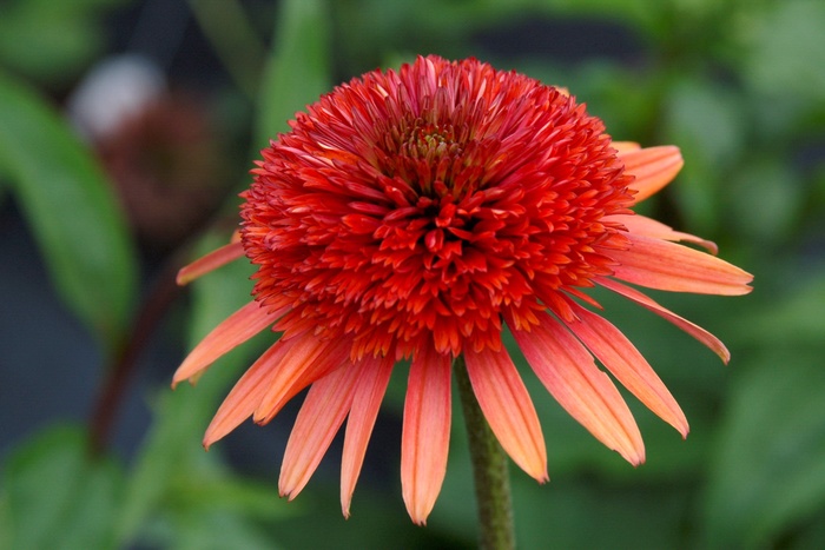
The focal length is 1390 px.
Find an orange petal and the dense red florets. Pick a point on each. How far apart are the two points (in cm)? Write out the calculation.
Orange petal: at (424, 433), depth ≈ 17.9 cm
Dense red florets: at (433, 209), depth ≈ 18.7 cm
Difference in the image plane ≈ 2.9 cm
Depth difference = 18.7 − 17.9 = 0.8 cm
Distance = √(difference in the image plane² + depth difference²) = √(2.9² + 0.8²) = 3.0 cm
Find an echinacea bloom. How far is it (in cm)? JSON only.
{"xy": [448, 269], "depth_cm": 18.4}
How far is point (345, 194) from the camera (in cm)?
18.7
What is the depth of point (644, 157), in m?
0.208
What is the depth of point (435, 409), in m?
0.180
